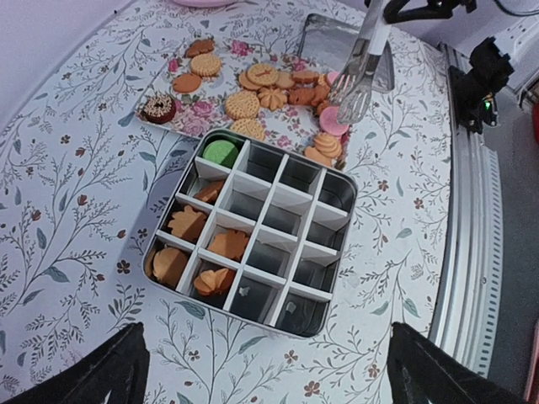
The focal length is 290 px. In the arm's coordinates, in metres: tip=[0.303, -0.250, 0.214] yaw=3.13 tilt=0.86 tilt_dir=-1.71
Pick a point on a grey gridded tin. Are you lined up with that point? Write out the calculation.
Grey gridded tin: at (290, 202)
Where the gripper would land if lowered straight down: (239, 324)
Offset right in the picture ≈ 0.052 m
Offset up in the picture ≈ 0.132 m
Picture right, in the arm's axes = (cos(yaw), sin(yaw)) = (cos(3.13), sin(3.13)) = (-1.000, 0.012)
Picture up, in the arm's axes = (-sin(yaw), cos(yaw)) = (-0.012, -1.000)
Move = offset right × picture right + offset up × picture up = 0.052 × (-1.000, 0.012) + 0.132 × (-0.012, -1.000) = (-0.054, -0.131) m
Target = tip + move = (0.303, -0.250) + (-0.054, -0.131) = (0.249, -0.381) m
Distance to move = √((-0.054)² + (-0.131)²) = 0.142 m
Lined up (within 0.02 m)? 0.142 ≥ 0.02, so no
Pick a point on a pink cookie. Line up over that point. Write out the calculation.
Pink cookie: at (330, 125)
Where the gripper would land if lowered straight down: (239, 324)
Offset right in the picture ≈ 0.116 m
Offset up in the picture ≈ 0.256 m
Picture right, in the arm's axes = (cos(yaw), sin(yaw)) = (cos(3.13), sin(3.13)) = (-1.000, 0.012)
Picture up, in the arm's axes = (-sin(yaw), cos(yaw)) = (-0.012, -1.000)
Move = offset right × picture right + offset up × picture up = 0.116 × (-1.000, 0.012) + 0.256 × (-0.012, -1.000) = (-0.119, -0.255) m
Target = tip + move = (0.303, -0.250) + (-0.119, -0.255) = (0.184, -0.505) m
Distance to move = √((-0.119)² + (-0.255)²) = 0.281 m
Already lined up (within 0.02 m)? 0.281 ≥ 0.02, so no
